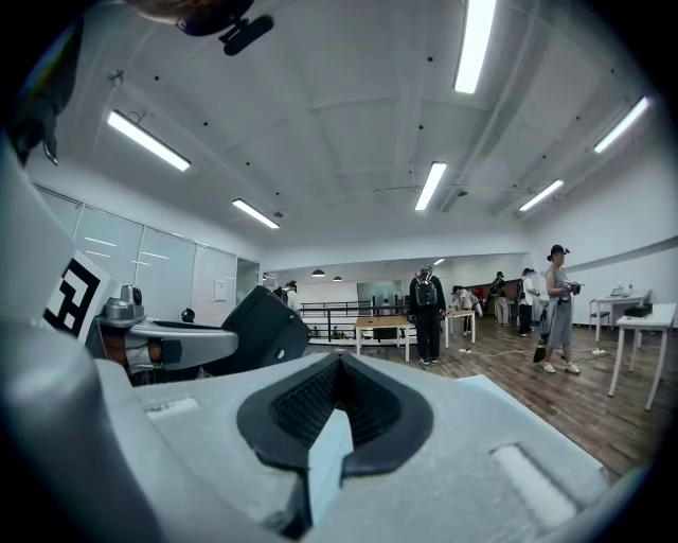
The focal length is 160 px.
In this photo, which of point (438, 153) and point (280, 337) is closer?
point (280, 337)

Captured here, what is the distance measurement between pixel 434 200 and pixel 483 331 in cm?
381.9

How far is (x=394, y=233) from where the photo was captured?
153.09 inches

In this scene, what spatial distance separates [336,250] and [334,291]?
2336mm

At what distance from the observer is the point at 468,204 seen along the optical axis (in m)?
3.28

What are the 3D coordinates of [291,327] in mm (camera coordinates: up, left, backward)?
(-70, 65, -199)

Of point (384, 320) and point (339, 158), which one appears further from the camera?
point (384, 320)

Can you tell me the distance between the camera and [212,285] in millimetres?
2780

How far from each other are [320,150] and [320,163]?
0.30 meters

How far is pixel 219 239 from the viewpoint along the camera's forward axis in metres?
3.00

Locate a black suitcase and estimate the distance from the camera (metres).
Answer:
[260, 328], 0.170 metres

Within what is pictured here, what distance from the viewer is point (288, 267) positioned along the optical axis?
429.2 cm

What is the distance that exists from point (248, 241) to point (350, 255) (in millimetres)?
2738

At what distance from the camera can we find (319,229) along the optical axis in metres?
4.24

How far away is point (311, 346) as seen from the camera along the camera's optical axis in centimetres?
378.5

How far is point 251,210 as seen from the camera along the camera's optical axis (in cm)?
243.7

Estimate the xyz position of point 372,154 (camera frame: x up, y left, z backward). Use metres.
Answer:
(2.076, -0.530, -2.379)

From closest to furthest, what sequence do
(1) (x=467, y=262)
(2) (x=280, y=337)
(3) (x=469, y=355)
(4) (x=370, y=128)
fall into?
(2) (x=280, y=337) → (4) (x=370, y=128) → (3) (x=469, y=355) → (1) (x=467, y=262)
